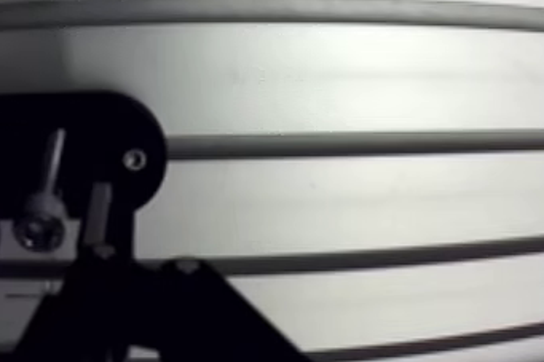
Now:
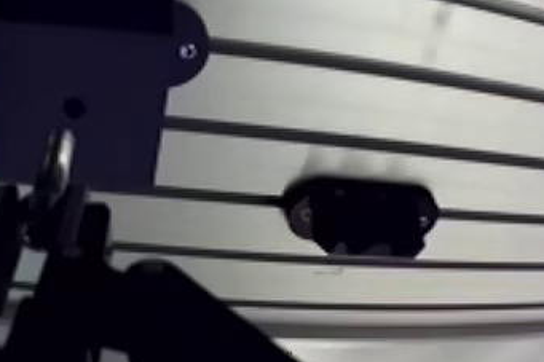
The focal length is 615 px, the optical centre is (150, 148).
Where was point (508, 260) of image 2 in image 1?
[398, 244]
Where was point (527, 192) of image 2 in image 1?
[364, 80]
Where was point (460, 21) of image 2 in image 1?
out of view
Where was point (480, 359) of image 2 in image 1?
out of view
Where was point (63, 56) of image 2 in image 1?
out of view
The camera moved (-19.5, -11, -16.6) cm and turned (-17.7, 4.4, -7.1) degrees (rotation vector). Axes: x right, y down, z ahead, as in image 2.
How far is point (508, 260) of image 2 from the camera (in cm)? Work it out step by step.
In image 1: (398, 244)
Lens distortion: too large to triangulate
Depth ≈ 40.8 cm
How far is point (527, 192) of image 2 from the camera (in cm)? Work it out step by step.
In image 1: (364, 80)
Lens distortion: too large to triangulate
Depth ≈ 36.7 cm
